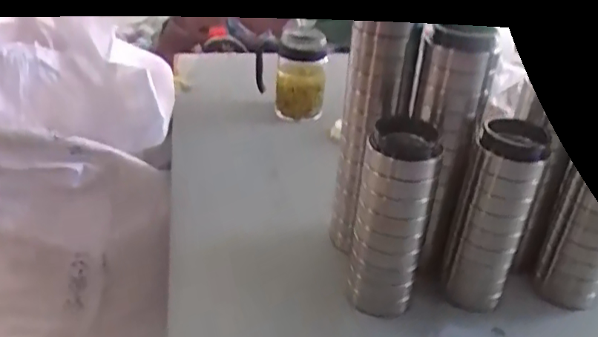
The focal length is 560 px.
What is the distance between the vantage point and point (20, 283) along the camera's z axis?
0.830 m

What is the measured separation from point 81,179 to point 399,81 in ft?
1.541

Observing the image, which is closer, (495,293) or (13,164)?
(495,293)

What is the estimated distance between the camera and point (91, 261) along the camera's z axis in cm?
83.0

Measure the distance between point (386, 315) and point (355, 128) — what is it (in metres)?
0.189

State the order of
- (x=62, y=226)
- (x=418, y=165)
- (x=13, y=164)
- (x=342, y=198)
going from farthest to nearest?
(x=62, y=226) > (x=13, y=164) > (x=342, y=198) > (x=418, y=165)

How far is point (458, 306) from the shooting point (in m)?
0.584

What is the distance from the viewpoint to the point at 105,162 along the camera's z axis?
781mm

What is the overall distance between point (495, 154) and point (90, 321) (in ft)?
2.101

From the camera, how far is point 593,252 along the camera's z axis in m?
0.561

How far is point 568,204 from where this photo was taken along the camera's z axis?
559 millimetres

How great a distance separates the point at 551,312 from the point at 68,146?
2.022ft

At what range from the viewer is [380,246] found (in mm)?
530

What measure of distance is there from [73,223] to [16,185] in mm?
106

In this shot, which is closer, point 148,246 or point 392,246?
point 392,246

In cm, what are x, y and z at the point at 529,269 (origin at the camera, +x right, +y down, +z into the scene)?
(25.0, 10.9, 61.1)

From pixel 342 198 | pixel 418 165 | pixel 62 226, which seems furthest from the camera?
pixel 62 226

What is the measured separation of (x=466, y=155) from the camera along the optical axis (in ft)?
1.757

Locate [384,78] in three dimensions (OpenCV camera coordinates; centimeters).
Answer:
(8.2, -8.7, 54.1)

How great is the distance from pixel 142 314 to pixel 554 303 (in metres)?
0.586

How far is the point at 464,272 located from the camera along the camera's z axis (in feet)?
1.859

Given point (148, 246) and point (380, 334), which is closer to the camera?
point (380, 334)

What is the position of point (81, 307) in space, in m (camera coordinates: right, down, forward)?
(-0.325, 0.208, 0.842)
